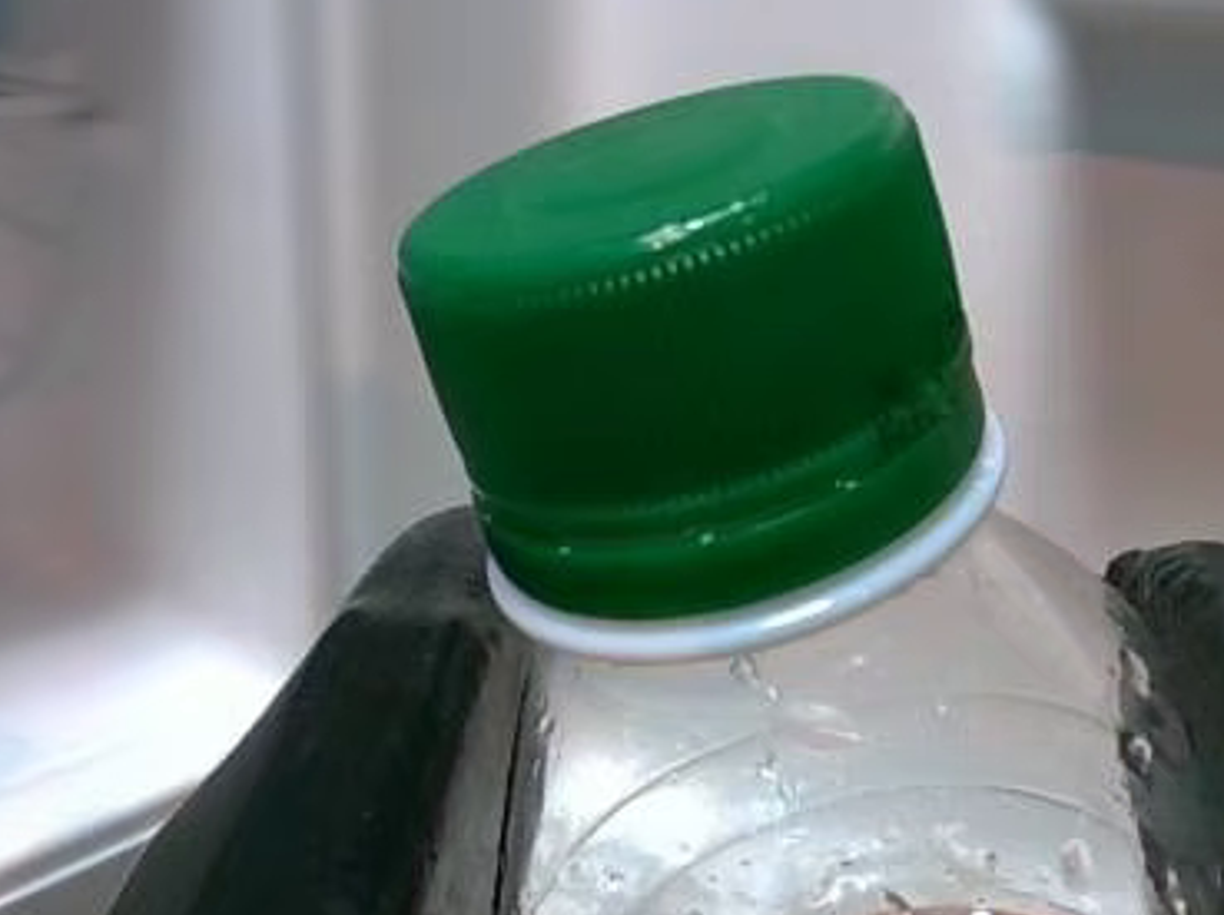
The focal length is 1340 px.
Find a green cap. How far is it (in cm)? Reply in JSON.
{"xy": [688, 319], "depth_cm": 6.2}
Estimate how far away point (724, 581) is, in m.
0.069
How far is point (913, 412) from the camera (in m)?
0.070
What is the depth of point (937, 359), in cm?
7.1
